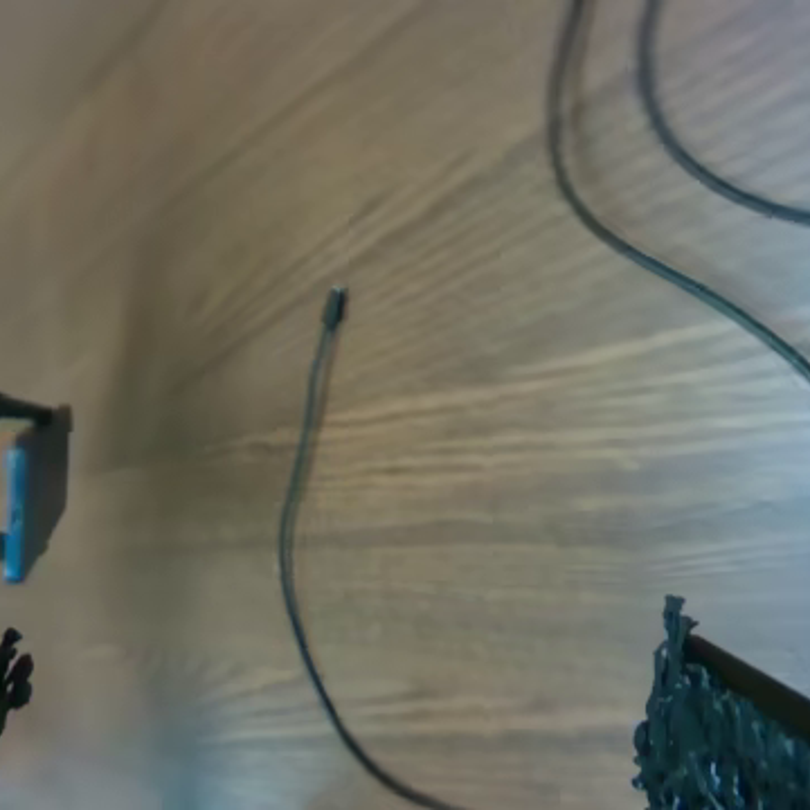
What's the distance from the claw tips to the phone at pixel (34, 507)?
A: 330 mm
B: 166 mm
A
